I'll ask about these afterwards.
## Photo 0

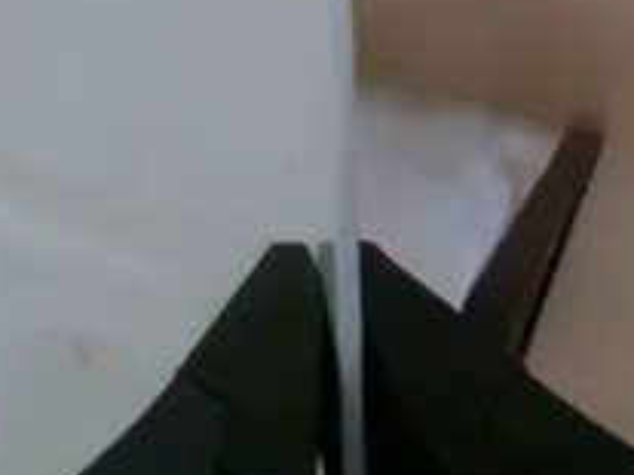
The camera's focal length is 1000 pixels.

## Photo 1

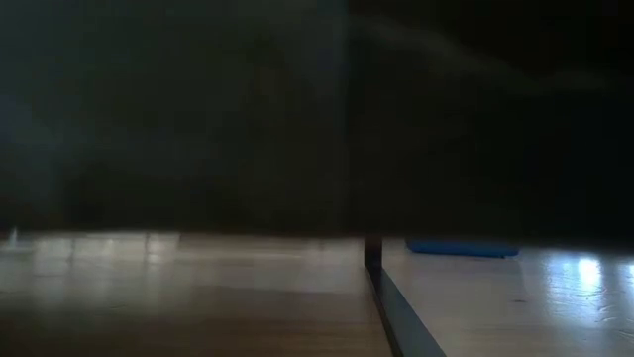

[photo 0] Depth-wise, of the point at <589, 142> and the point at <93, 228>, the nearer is the point at <93, 228>.
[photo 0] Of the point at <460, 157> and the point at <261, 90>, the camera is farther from the point at <460, 157>.
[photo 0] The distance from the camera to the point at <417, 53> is 0.379 m.
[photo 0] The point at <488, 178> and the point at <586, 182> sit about 0.034 m from each other.
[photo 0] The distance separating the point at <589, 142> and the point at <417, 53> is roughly 0.070 m.
